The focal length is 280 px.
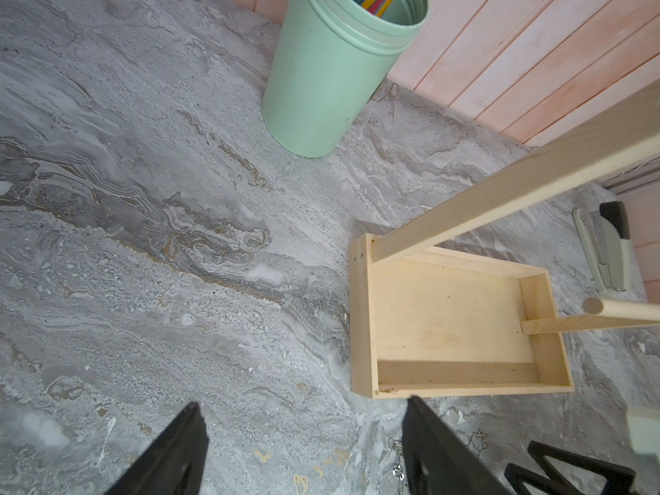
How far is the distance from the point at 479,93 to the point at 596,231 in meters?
0.31

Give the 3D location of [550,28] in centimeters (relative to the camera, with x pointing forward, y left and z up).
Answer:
(41.2, -29.5, 27.6)

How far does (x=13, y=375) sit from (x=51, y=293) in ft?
0.18

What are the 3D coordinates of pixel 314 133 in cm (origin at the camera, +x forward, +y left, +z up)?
(29.4, 1.8, 11.2)

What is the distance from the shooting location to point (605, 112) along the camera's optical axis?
14.0 cm

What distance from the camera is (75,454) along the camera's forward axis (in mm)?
176

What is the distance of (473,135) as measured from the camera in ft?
1.62

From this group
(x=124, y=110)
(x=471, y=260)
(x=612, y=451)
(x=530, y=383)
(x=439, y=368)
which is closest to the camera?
(x=124, y=110)

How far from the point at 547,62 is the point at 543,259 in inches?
10.98

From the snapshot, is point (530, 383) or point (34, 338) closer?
point (34, 338)

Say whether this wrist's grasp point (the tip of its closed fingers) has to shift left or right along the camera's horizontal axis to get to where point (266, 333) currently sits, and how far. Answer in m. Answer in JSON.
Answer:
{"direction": "left", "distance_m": 0.052}

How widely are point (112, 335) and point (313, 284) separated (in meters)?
0.18

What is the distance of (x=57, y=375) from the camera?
18.2 cm

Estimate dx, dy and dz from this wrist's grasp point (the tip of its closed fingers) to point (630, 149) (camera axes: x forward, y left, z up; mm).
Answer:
(38, -135, 91)

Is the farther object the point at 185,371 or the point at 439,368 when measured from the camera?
the point at 439,368

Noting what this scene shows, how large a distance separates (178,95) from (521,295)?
51.0cm

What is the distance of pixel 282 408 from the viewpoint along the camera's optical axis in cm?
24.6

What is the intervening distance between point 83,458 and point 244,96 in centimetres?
34.4

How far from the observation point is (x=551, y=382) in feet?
1.27

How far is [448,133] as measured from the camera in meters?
0.47

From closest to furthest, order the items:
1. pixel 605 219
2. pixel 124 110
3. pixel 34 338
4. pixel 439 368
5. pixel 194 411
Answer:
pixel 194 411
pixel 34 338
pixel 124 110
pixel 439 368
pixel 605 219

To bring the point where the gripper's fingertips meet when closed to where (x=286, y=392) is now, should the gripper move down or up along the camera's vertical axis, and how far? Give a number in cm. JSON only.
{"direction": "down", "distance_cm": 7.4}

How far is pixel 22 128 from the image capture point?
212 mm

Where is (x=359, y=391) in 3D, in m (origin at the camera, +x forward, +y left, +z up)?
(0.266, -0.026, -0.129)

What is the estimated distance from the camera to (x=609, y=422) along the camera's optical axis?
0.45 metres

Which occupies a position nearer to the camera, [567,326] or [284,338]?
[284,338]

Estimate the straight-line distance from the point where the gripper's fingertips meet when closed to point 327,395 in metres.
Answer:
0.19
